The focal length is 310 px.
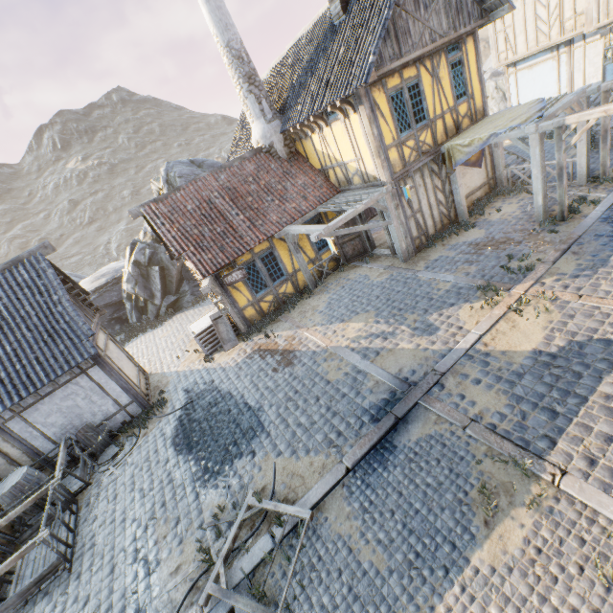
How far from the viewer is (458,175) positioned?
37.3ft

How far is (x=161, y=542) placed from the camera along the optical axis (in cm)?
636

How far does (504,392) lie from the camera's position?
231 inches

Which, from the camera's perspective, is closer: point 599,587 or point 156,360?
point 599,587

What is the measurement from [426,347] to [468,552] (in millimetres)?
4229

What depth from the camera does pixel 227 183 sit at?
12.2 metres

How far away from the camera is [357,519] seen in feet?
17.0

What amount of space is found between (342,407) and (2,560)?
922 cm

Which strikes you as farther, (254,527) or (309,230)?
(309,230)

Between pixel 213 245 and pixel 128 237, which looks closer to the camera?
pixel 213 245

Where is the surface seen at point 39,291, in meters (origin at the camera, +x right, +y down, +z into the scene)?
(-8.00, -0.45, 9.19)

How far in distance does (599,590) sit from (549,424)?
2.14 m

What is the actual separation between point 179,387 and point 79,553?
5012mm

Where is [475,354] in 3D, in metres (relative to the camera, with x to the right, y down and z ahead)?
(3.77, 1.08, 6.84)

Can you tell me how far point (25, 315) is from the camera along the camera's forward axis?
8906mm

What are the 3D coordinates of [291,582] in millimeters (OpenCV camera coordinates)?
(-234, 4356, 4832)

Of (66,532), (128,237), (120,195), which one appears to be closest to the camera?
(66,532)

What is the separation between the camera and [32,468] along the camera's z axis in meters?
8.78

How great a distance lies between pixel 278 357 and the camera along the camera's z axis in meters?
10.1

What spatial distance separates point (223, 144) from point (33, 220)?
150 ft

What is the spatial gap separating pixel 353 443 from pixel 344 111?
986 centimetres

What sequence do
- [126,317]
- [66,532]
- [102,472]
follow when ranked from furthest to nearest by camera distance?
[126,317] → [102,472] → [66,532]

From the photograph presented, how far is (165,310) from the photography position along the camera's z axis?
18.6 meters
